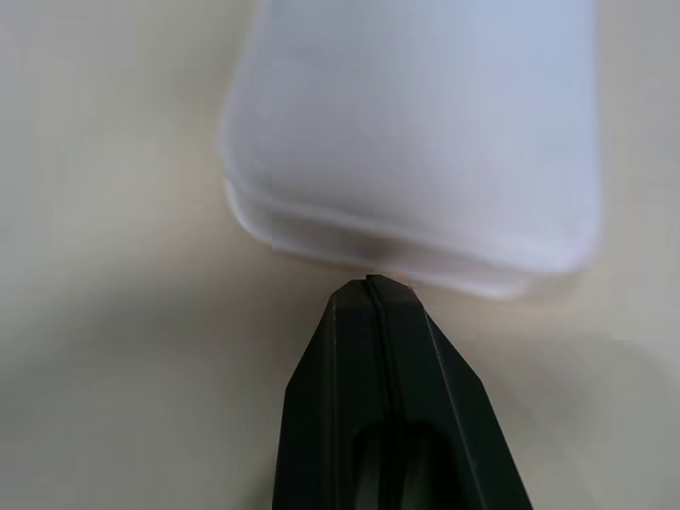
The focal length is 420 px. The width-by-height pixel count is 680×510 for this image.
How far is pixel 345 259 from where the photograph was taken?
0.303 ft

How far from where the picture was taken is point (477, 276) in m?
0.095

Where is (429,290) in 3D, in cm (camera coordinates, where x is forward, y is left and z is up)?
(9.5, -2.2, -0.8)

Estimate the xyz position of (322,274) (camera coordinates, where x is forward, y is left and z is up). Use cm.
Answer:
(9.1, 0.3, -0.4)

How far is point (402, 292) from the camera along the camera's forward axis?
79 mm

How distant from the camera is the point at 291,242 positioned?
91 millimetres

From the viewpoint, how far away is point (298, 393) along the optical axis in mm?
62

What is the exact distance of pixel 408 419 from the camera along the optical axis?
5.6 centimetres

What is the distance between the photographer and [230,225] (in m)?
0.092

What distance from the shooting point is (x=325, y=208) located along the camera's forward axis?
8.6cm

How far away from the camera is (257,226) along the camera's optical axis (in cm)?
9.1

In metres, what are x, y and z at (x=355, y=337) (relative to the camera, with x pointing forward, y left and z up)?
(0.066, -0.003, -0.013)

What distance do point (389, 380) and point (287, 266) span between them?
0.127 feet
